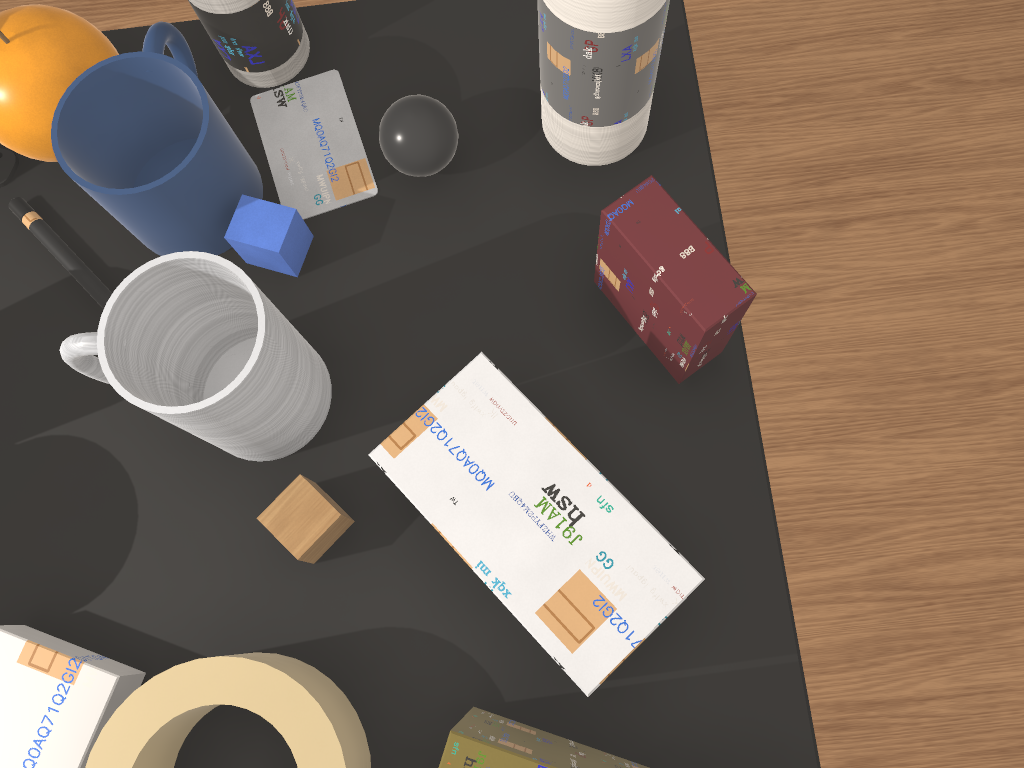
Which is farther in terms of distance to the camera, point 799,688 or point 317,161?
point 317,161

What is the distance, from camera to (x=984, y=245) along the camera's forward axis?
1448mm

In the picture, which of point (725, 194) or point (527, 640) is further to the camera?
point (725, 194)

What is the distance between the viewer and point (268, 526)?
419 mm

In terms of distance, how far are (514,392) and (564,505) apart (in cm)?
5.3

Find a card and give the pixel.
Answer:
[313,145]

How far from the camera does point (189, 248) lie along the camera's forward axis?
47.3 cm

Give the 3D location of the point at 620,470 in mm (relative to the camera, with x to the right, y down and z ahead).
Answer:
(55, 44, 447)

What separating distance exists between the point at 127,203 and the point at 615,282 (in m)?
0.24

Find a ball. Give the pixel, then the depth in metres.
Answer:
(418, 135), 0.457 metres

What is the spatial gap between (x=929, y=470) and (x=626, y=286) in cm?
111.5

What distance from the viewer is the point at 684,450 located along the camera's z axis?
44.8cm

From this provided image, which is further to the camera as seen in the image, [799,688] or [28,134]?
[28,134]

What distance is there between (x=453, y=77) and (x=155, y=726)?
14.58 inches

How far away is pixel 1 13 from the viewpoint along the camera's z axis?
1.493 ft

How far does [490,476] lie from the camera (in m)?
0.38

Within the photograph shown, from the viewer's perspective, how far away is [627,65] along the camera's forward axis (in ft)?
1.33

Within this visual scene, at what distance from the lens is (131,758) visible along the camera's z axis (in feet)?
1.24

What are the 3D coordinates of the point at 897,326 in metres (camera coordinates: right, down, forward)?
(0.621, -0.093, 1.421)
